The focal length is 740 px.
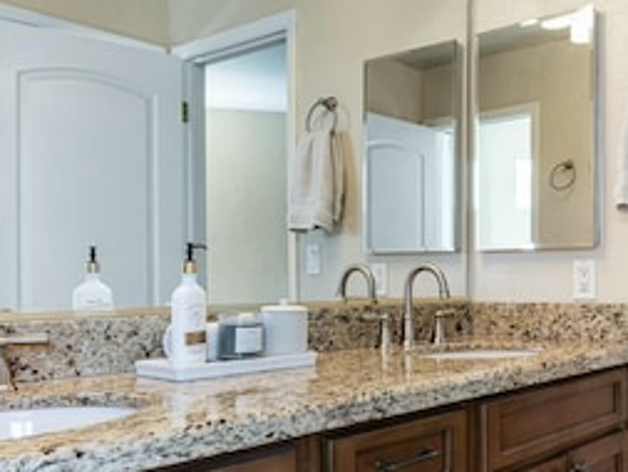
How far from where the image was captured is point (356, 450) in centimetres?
117

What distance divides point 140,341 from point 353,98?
3.03ft

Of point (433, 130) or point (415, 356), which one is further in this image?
point (433, 130)

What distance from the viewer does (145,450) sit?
0.92 m

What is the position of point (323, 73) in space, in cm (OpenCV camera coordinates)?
(4, -44, 207)

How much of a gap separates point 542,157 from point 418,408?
1130 millimetres

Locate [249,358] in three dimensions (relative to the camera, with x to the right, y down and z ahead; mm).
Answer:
(-120, 259, 1612)

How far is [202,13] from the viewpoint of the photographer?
1.81m

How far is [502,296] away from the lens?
2199mm

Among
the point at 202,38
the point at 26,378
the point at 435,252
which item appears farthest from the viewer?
the point at 435,252

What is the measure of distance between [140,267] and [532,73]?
122 centimetres

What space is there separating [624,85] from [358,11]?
78 cm

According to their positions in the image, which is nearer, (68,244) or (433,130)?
(68,244)

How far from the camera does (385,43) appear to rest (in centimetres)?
220

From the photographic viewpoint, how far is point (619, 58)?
75.6 inches

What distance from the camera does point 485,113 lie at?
7.49 feet

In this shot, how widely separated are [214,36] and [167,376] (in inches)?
31.9

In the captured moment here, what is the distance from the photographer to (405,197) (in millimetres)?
2252

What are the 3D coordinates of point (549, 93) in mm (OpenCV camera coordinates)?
(696, -424, 2088)

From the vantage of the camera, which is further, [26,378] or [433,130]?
[433,130]

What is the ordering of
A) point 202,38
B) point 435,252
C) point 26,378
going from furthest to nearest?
1. point 435,252
2. point 202,38
3. point 26,378

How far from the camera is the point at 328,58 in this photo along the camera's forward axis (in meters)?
2.07

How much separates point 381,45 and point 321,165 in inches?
16.8
